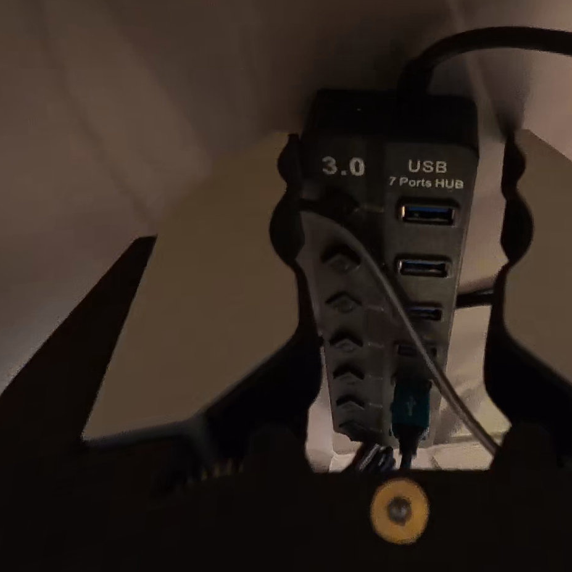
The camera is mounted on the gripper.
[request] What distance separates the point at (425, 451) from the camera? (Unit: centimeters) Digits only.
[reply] 31.6
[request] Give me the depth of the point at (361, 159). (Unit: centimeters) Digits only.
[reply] 12.2
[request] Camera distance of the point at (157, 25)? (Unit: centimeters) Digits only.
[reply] 12.7
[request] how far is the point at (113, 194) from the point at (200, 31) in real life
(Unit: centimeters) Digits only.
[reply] 7.6
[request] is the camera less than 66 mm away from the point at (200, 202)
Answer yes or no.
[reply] no
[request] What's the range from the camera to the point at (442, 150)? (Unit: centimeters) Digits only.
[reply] 11.3
